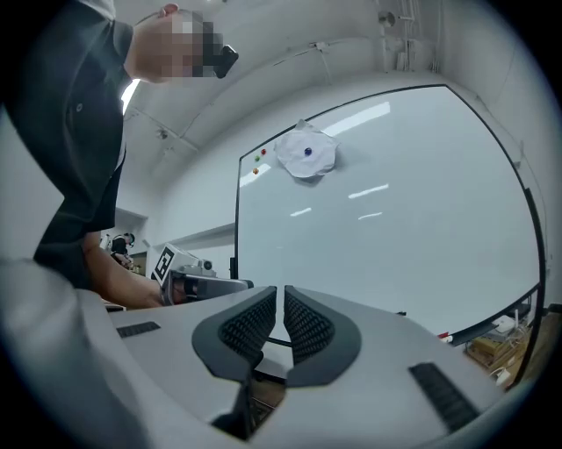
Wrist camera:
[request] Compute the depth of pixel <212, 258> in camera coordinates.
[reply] The depth is 140.5 cm.
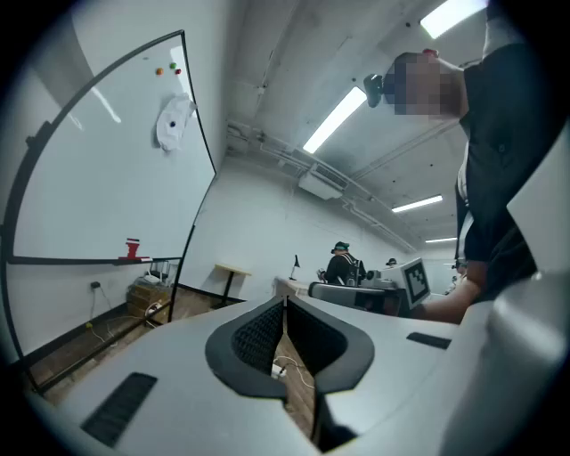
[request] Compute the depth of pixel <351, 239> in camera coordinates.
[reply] The depth is 385.1 cm.
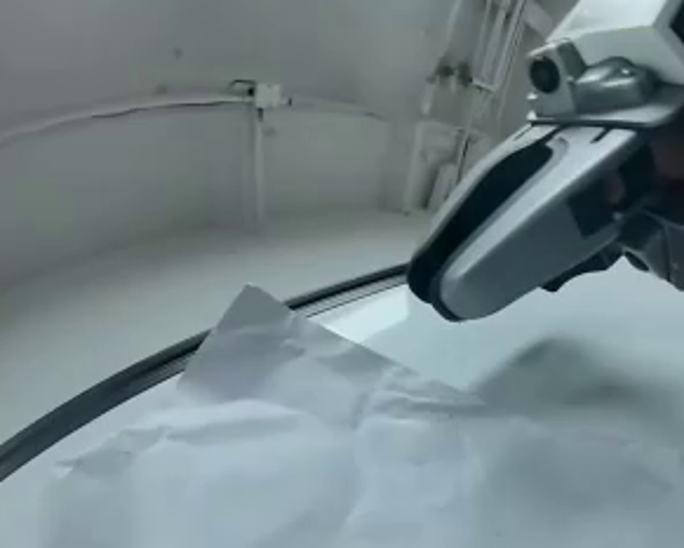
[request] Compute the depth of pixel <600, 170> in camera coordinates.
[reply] The depth is 11.2 cm.
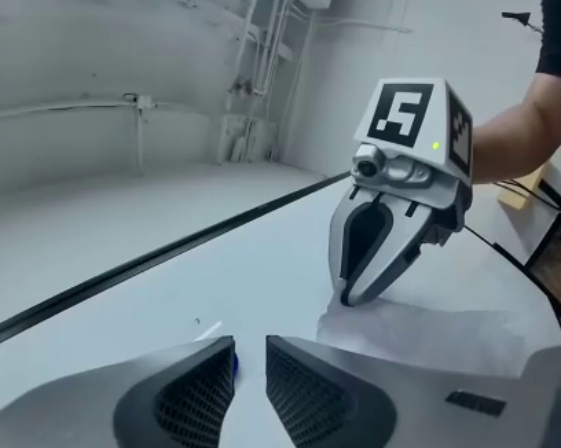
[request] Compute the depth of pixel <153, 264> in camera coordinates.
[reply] The depth is 18.8 cm.
